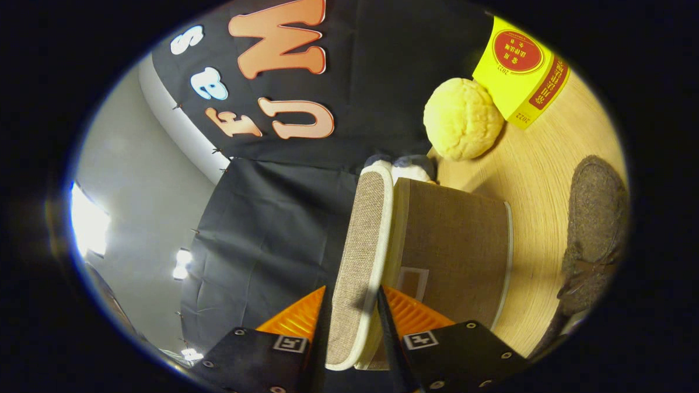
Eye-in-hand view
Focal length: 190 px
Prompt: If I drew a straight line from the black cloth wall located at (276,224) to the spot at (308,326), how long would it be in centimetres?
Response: 98.1 centimeters

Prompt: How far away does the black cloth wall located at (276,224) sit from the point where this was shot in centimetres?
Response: 97.7 centimeters

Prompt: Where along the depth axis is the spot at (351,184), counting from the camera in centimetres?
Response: 103.3 centimeters

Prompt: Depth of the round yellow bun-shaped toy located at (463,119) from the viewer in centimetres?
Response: 21.3 centimeters

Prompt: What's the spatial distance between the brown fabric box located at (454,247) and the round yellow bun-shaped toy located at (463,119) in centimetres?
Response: 19.8 centimeters

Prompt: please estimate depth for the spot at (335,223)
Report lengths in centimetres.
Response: 97.1 centimeters

